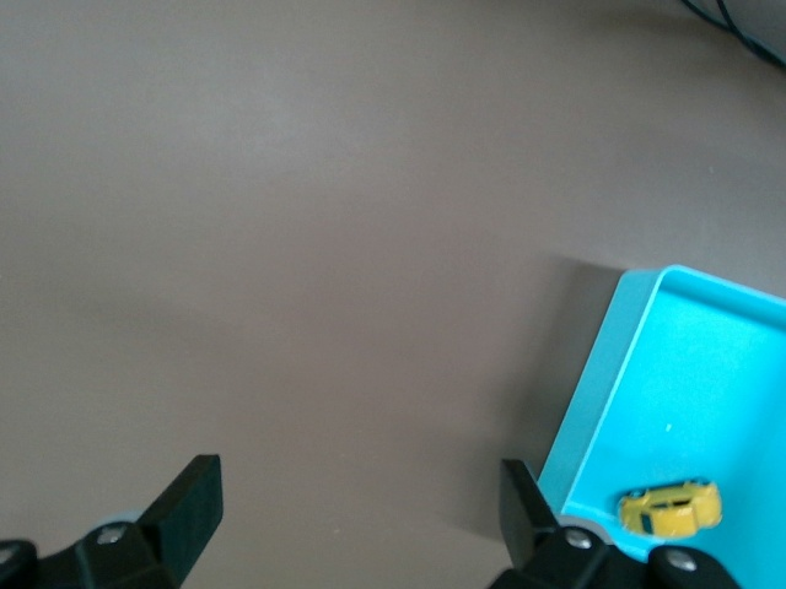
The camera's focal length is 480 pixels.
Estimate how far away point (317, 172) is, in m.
0.512
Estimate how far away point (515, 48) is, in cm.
48.5
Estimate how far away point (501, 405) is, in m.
0.528
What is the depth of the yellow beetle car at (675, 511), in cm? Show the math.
True size ~ 10.5 cm
Edge pixels: (620, 522), (721, 502)
Size in the image = sqrt((721 - 620)**2 + (522 - 502)**2) = 103 px
Depth = focal length * true size / size in the image = 480 * 10.5 / 103 = 48.9 cm
